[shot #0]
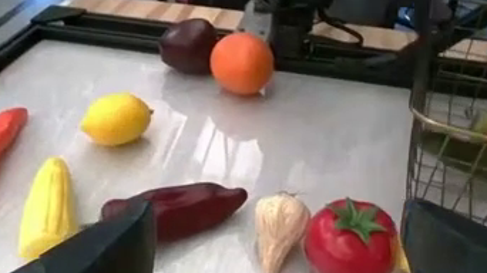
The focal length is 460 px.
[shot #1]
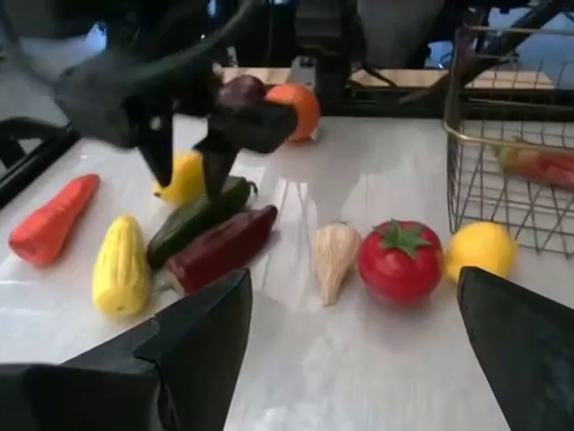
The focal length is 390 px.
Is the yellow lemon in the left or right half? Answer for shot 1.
Right.
